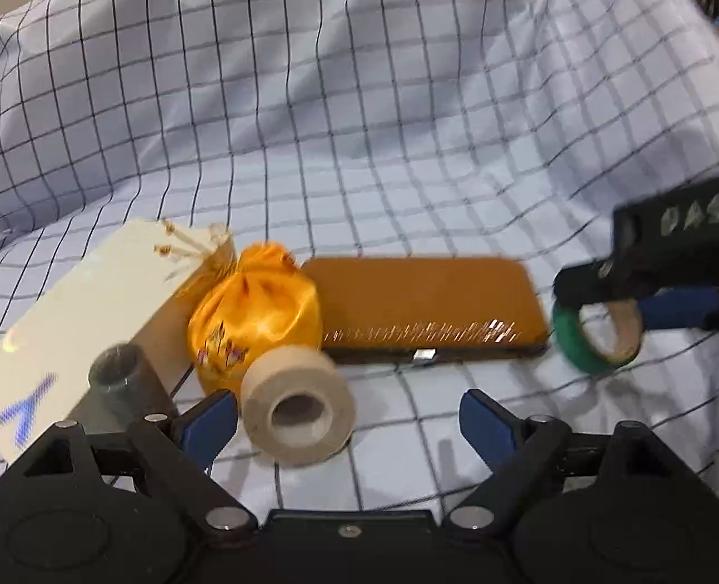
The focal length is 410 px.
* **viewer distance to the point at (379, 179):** 39.1 centimetres
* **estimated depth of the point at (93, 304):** 19.5 centimetres
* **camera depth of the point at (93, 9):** 26.1 centimetres
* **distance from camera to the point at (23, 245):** 32.1 centimetres
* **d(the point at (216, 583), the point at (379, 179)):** 37.9 centimetres
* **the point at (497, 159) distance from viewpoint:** 39.4 centimetres
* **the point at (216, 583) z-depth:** 4.4 centimetres
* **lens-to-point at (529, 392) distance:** 20.6 centimetres
